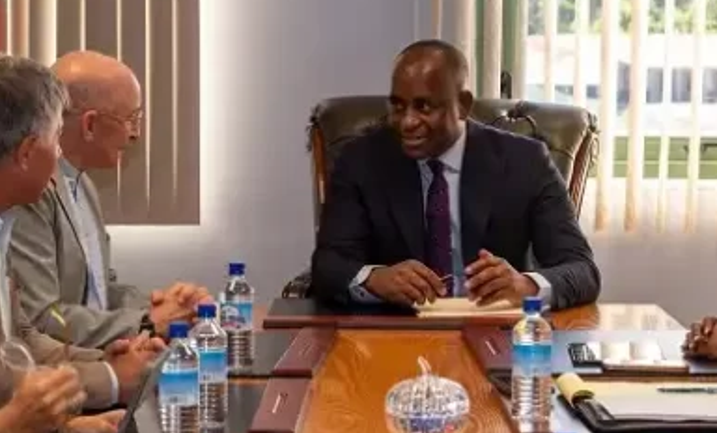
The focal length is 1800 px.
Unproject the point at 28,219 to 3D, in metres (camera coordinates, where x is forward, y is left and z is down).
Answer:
(4.26, 0.77, 0.01)

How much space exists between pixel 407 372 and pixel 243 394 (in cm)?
43

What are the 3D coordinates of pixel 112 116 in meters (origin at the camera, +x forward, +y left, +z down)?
(4.67, 0.63, -0.26)

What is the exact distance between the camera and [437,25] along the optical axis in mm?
6318

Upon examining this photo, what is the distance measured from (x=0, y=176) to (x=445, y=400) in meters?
1.27

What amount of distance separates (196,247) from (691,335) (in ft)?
9.70

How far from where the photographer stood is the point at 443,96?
192 inches

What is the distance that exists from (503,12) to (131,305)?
2.04 metres

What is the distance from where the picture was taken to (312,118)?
18.0 feet

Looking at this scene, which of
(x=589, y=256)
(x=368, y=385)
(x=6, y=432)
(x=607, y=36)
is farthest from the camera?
(x=607, y=36)

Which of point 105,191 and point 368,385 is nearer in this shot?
point 368,385

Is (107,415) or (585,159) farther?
(585,159)

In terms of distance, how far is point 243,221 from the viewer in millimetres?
6533

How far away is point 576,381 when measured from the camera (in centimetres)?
336

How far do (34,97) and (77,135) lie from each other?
3.30 ft

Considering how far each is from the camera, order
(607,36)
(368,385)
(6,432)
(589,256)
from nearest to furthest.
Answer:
(6,432) < (368,385) < (589,256) < (607,36)

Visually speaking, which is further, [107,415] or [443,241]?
[443,241]

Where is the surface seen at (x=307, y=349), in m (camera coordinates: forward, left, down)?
(3.88, 0.11, 0.29)

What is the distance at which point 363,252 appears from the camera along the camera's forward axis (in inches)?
195

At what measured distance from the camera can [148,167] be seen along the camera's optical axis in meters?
6.40

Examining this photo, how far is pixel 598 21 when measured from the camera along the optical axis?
20.8 ft

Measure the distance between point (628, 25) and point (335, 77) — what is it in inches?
41.9

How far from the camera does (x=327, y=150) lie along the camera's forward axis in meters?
5.39
